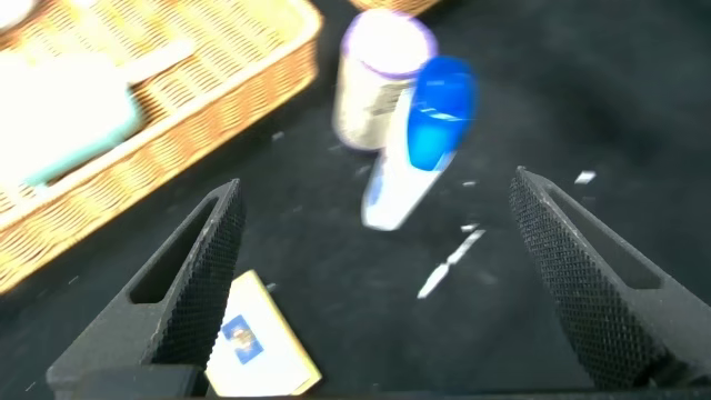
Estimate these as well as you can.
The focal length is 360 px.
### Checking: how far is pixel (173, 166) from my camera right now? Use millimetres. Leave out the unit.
312

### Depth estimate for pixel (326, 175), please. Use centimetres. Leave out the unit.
34.0

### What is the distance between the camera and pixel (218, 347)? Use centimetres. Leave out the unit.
25.8

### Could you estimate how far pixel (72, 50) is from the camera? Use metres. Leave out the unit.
0.349

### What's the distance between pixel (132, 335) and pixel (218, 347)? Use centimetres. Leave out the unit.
21.3

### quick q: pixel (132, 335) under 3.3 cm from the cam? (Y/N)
N

